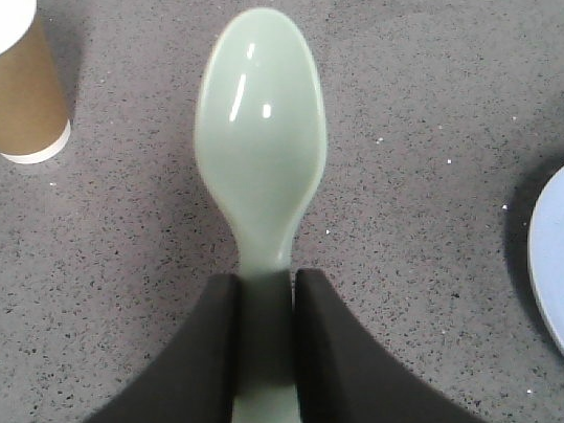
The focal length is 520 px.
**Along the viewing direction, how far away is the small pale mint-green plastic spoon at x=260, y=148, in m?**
Around 0.139 m.

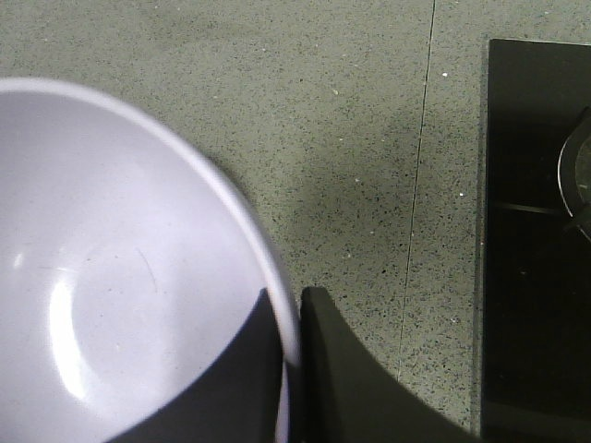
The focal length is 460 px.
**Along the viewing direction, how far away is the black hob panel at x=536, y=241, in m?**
Around 0.381 m.

